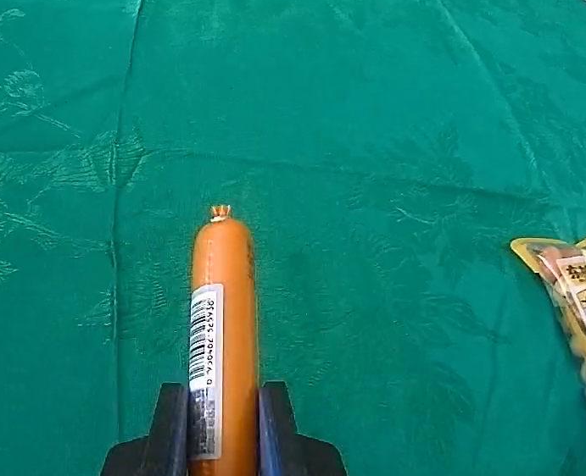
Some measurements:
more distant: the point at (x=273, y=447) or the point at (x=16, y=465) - The point at (x=16, y=465)
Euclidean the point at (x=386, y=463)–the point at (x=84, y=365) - 10.7 cm
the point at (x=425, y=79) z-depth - 31.0 cm
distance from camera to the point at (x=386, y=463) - 16.7 cm
